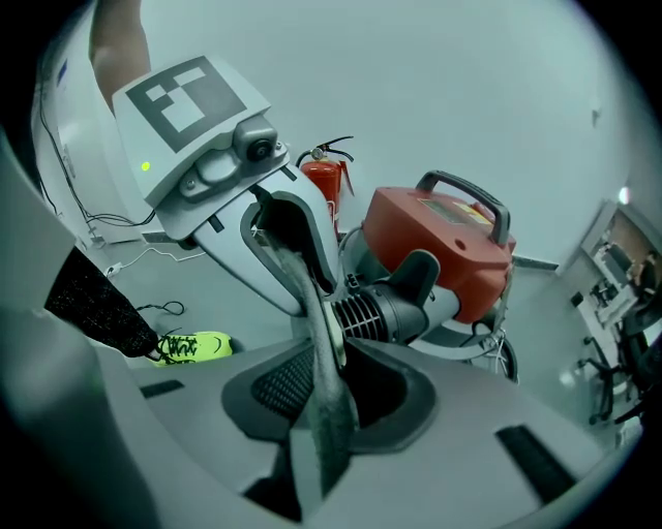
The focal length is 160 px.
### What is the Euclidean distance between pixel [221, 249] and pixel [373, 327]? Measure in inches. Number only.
4.8

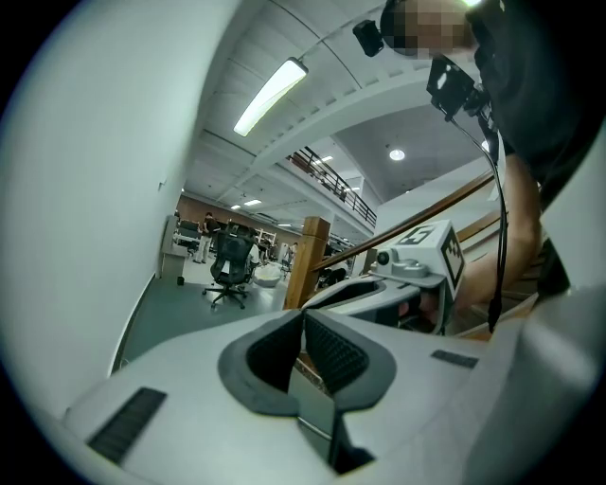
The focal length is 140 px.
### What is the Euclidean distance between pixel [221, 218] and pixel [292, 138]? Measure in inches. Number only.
193.6

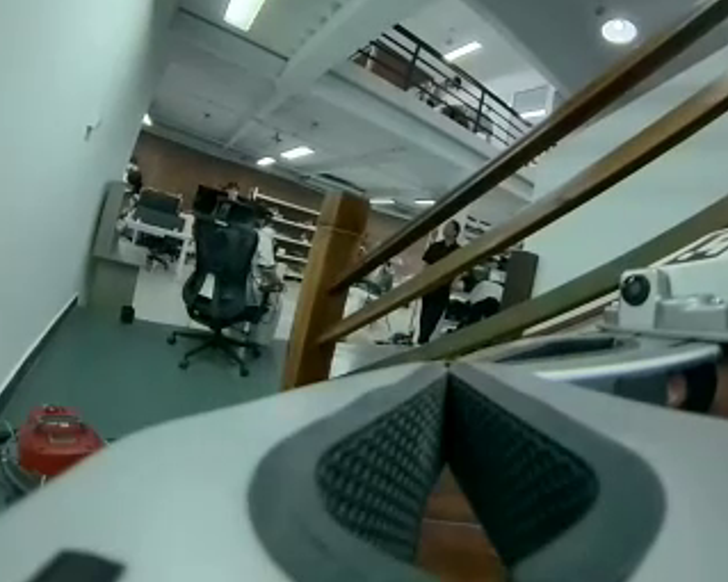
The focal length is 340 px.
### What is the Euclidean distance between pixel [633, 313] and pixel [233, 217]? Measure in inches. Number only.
96.1

